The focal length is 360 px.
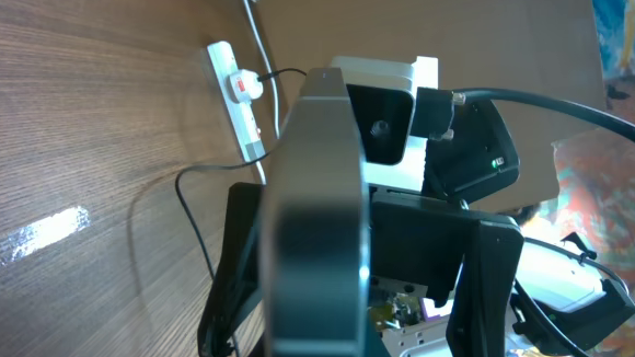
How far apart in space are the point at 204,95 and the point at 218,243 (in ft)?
0.732

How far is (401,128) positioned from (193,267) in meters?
0.320

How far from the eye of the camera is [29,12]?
284 millimetres

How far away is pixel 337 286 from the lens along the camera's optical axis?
5.2cm

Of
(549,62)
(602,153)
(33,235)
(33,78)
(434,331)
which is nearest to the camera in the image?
(33,235)

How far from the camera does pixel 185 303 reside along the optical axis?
0.368 metres

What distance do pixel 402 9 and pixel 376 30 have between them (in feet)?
0.261

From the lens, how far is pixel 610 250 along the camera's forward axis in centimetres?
244.2

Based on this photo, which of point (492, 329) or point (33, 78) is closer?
point (492, 329)

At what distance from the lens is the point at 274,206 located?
5.5 centimetres

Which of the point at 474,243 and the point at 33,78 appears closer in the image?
the point at 474,243

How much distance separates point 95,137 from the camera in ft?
1.029

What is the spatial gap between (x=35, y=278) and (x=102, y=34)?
245 millimetres

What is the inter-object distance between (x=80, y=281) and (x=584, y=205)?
2955mm

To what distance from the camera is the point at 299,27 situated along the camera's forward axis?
930 mm

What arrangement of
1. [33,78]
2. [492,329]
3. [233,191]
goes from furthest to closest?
[33,78]
[233,191]
[492,329]

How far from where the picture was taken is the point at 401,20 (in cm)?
88.6

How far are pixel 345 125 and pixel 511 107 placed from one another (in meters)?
0.983

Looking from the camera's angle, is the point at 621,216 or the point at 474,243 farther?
the point at 621,216

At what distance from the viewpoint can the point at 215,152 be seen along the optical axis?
0.518 metres

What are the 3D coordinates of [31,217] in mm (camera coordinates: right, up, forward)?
(-194, -26, 242)

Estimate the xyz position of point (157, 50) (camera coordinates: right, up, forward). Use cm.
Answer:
(-19.9, 15.8, 44.2)

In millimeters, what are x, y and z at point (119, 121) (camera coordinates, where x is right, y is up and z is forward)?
(-193, 56, 349)
